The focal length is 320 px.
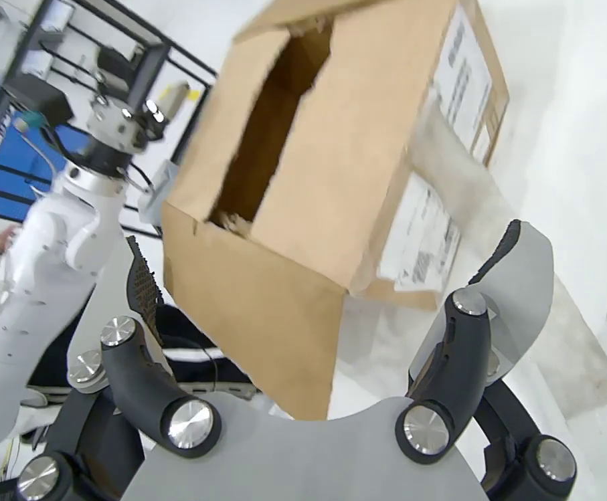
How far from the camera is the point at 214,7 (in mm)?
2733

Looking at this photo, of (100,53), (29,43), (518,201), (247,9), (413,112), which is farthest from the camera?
(247,9)

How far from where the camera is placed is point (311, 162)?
0.252 metres

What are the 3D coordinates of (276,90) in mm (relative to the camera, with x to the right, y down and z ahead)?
(-46, -233, 452)

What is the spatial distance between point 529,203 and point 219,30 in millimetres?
3026

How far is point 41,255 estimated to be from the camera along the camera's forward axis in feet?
1.275

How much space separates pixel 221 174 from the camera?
338 mm

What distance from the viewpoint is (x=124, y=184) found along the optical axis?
0.422 meters

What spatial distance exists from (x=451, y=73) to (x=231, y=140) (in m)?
0.229

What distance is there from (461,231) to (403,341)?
12.6cm

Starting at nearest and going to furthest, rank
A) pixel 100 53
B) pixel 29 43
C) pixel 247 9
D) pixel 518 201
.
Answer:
1. pixel 518 201
2. pixel 100 53
3. pixel 29 43
4. pixel 247 9

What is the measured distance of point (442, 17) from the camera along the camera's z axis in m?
0.194

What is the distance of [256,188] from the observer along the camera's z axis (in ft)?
1.566

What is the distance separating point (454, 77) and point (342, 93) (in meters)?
0.085

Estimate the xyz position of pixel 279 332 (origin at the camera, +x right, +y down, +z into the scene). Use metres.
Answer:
(-0.021, 0.064, 0.260)

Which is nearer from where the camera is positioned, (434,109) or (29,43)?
(434,109)

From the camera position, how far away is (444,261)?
0.302 metres

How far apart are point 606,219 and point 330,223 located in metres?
0.229

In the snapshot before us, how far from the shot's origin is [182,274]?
1.241ft

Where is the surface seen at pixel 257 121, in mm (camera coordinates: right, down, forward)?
(-72, -184, 450)

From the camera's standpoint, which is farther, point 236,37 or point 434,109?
point 236,37

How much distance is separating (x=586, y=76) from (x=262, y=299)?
0.363m

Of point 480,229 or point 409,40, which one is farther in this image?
point 480,229
